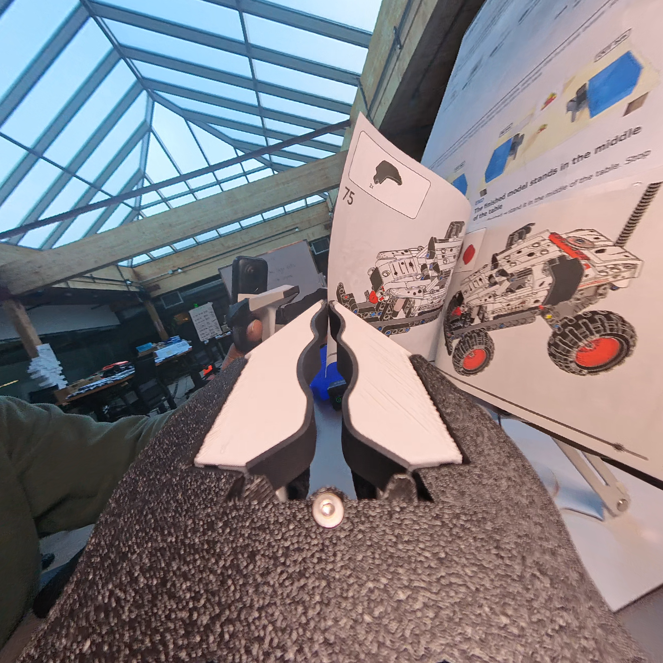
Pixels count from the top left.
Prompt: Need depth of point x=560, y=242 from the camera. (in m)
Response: 0.159 meters

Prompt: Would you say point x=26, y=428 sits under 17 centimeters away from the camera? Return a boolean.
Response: False

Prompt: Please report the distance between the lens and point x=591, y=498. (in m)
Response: 0.262 meters

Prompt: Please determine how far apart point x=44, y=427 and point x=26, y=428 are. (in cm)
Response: 1.9 centimeters

